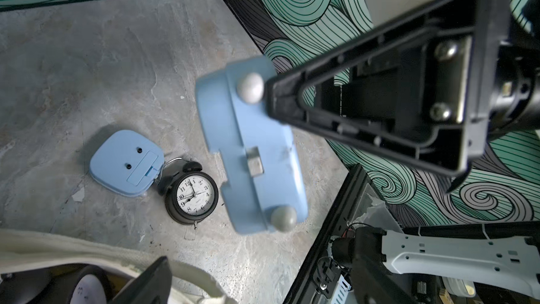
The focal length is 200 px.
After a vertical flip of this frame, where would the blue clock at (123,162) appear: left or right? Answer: left
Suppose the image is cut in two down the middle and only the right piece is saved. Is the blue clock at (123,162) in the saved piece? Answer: no
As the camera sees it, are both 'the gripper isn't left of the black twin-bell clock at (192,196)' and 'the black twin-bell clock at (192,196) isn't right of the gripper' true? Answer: yes
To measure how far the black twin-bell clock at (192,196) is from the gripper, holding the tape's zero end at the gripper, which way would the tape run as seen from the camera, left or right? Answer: left
